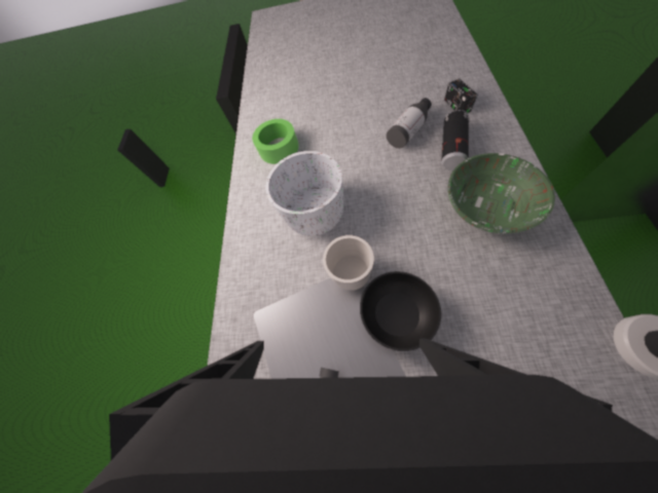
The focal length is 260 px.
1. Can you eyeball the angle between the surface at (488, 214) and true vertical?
~90°.
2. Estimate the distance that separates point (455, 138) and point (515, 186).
~15 cm.
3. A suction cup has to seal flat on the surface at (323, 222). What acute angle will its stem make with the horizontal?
~5°.
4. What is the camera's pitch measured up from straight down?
~27°.
